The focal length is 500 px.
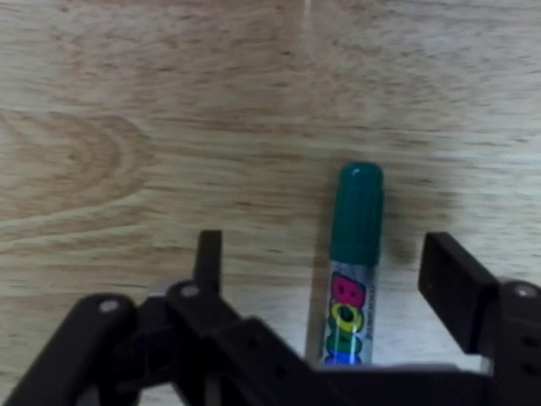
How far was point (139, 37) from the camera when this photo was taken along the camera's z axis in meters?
0.17

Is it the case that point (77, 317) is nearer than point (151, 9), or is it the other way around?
point (77, 317)

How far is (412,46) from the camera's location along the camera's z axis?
18.0cm

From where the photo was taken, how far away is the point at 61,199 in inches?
6.74

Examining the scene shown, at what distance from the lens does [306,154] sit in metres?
0.18

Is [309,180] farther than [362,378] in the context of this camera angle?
Yes

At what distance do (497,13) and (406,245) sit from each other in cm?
8.8

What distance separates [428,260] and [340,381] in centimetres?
8.2

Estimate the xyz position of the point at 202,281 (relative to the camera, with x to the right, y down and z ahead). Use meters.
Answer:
(-0.017, 0.020, 0.127)

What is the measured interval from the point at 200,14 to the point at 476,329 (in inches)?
5.17

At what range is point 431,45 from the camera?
7.10 inches

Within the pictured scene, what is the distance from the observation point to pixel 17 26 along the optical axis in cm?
16.6

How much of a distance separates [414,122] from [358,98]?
0.86 inches

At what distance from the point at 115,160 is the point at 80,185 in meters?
0.01

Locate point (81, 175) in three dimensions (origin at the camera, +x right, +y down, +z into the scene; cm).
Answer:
(-6.7, -1.0, 17.1)

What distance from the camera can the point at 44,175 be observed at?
17.0 cm

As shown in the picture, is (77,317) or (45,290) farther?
(45,290)

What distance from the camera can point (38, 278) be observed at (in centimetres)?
17.2

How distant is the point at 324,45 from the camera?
0.18 m

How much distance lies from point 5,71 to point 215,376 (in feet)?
0.44

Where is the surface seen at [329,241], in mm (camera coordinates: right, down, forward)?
(21, 14, 181)
